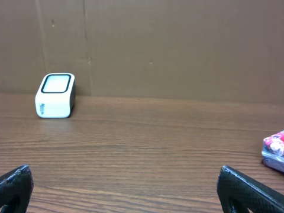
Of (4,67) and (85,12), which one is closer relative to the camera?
(85,12)

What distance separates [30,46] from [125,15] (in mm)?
310

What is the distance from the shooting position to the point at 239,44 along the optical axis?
561 mm

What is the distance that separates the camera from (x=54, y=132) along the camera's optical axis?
0.430 m

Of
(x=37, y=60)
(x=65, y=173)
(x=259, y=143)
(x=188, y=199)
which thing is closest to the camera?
(x=188, y=199)

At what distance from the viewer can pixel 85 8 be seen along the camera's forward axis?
1.715 feet

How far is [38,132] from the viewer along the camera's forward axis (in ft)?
1.400

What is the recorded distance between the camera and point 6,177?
0.236ft

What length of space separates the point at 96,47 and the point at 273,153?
0.495 meters

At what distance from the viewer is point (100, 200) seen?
0.282 m

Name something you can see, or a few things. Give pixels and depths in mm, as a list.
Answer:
- brown cardboard wall (173, 47): 567 mm

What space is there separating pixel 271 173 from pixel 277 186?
0.101ft

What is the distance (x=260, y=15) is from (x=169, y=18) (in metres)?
0.236

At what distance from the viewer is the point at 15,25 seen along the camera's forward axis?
54.2 cm

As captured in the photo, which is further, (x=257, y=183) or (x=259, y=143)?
(x=259, y=143)

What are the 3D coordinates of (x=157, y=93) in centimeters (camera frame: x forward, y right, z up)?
(62.7, 4.7, 4.1)

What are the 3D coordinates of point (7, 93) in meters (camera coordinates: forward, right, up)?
(0.623, -0.468, 0.044)

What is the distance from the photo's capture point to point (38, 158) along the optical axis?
1.152 ft
